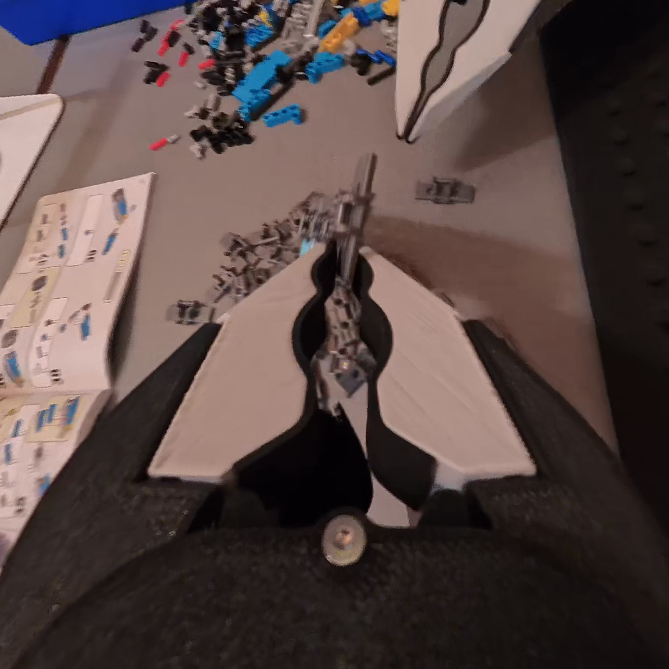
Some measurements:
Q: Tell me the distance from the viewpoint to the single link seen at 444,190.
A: 25 centimetres
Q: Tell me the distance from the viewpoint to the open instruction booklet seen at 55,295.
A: 32 centimetres
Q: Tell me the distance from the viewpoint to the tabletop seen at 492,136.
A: 25 centimetres
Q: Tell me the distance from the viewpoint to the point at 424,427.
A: 7 centimetres
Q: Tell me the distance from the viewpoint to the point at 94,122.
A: 39 centimetres
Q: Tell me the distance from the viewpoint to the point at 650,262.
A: 19 centimetres
